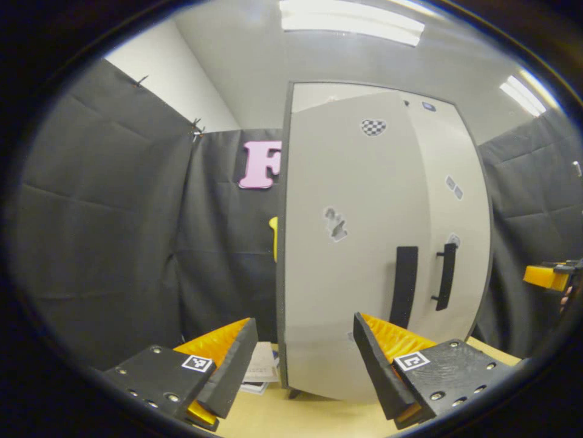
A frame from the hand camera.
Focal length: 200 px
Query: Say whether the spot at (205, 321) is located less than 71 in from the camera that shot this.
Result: yes
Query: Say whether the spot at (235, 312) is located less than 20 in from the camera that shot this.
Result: no
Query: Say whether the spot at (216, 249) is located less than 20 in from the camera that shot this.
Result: no
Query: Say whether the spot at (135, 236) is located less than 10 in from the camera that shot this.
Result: no
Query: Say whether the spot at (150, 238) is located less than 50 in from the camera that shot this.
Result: yes
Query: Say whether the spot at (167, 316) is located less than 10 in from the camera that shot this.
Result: no
